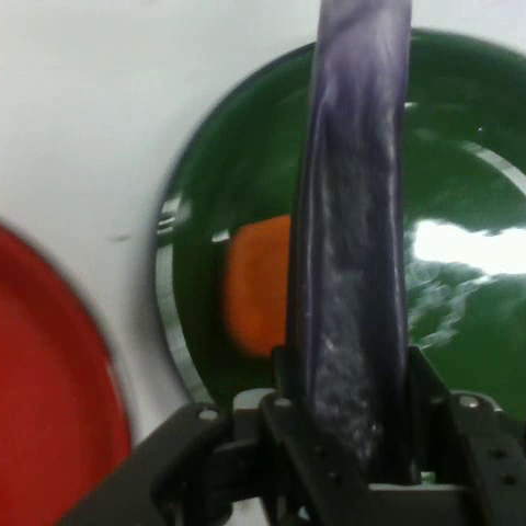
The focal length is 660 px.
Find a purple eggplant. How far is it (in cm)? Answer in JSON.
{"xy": [347, 315], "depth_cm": 17.0}
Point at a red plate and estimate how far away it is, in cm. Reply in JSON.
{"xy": [7, 415], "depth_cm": 29.0}
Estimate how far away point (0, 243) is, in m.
0.28
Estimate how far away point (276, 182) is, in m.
0.31
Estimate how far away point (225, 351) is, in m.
0.29
